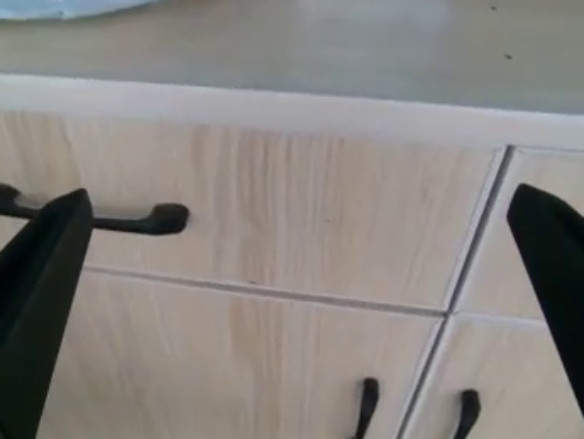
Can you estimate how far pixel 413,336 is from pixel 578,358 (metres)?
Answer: About 0.311 metres.
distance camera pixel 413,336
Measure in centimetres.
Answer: Maybe 40.5 centimetres.
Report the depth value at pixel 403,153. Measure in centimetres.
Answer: It's about 29.5 centimetres away.
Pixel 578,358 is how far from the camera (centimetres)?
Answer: Somewhere near 10.2 centimetres.
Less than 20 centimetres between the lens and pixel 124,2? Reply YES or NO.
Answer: NO
